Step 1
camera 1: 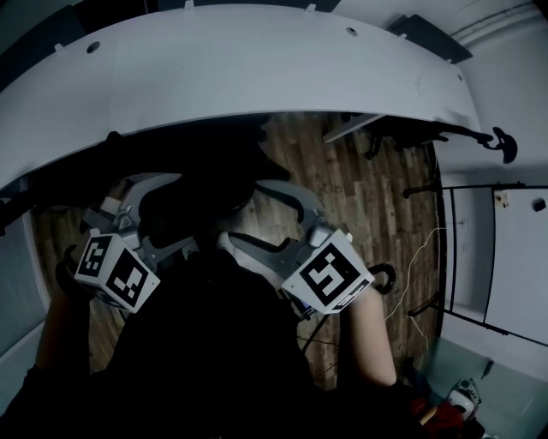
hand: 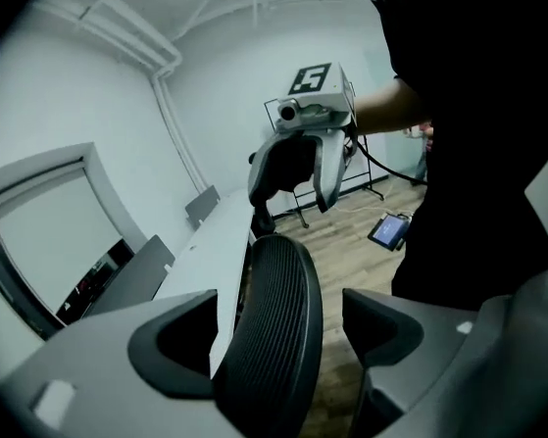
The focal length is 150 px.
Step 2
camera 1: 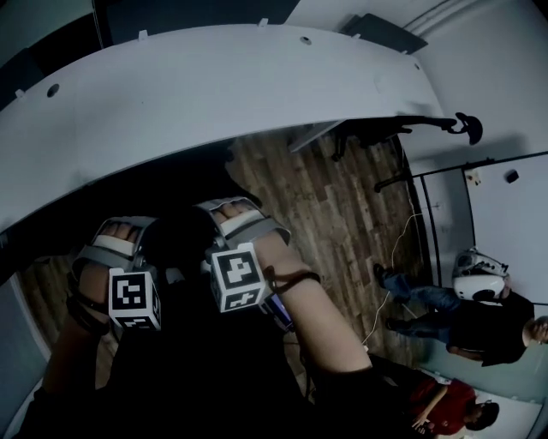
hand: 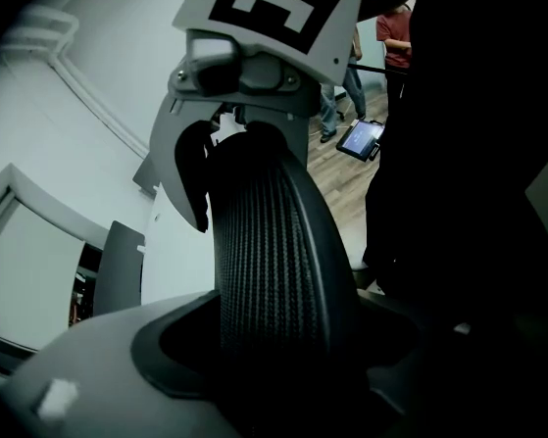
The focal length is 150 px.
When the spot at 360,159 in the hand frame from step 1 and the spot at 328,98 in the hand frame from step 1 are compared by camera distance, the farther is the spot at 360,159 in the hand frame from step 1.
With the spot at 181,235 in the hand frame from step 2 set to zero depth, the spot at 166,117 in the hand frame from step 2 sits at -60 centimetres.
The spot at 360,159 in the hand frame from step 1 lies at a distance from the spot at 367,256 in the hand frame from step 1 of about 170 centimetres.
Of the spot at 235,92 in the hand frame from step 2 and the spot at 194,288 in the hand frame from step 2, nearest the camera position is the spot at 235,92 in the hand frame from step 2.
